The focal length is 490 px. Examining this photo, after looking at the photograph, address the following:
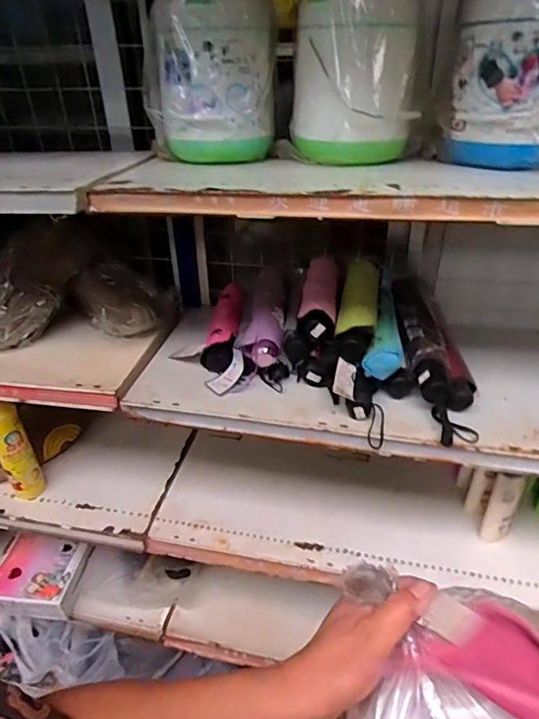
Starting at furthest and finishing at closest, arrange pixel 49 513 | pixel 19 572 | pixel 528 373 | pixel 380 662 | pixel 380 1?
pixel 19 572 > pixel 49 513 > pixel 528 373 > pixel 380 1 > pixel 380 662

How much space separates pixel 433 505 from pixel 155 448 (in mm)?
603

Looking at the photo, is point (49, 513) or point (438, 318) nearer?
point (438, 318)

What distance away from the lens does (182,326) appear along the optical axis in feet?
3.10

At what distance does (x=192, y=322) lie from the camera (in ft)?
3.16

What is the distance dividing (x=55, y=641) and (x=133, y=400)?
2.543ft

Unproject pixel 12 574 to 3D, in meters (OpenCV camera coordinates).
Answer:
(-0.534, 0.447, 1.013)

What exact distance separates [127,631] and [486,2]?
3.925ft

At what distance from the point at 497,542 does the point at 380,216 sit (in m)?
0.64

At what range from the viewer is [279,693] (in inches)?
12.89

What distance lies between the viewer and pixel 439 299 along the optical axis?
0.95 meters

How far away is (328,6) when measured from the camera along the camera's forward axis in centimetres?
57.9

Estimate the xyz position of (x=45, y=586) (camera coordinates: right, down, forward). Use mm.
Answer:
(-460, 465, 1000)

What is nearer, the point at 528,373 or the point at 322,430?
the point at 322,430

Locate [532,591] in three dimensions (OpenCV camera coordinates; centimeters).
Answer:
(42.3, 37.3, 78.3)

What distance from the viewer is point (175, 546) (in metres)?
0.85

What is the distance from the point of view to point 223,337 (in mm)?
798

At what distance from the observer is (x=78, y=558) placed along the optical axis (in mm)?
1042

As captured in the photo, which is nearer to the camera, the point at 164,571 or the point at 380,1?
the point at 380,1

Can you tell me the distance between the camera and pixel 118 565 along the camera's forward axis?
1.02m

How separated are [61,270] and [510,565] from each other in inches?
36.53

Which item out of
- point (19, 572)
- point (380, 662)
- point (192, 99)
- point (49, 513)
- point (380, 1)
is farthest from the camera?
point (19, 572)

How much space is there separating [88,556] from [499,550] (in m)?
0.82
